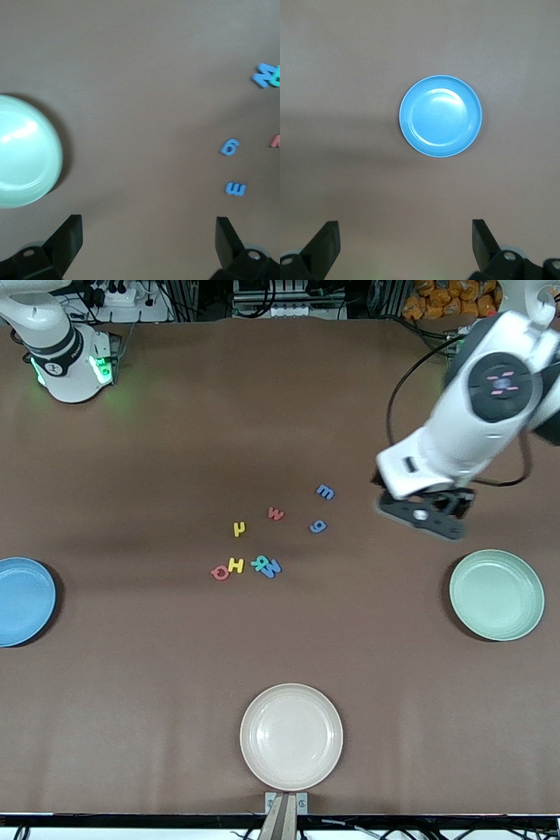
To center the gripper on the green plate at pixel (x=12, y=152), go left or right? left
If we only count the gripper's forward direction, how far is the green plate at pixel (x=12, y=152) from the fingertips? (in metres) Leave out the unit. 0.244
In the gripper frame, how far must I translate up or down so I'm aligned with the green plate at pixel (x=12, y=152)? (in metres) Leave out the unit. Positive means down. -0.023
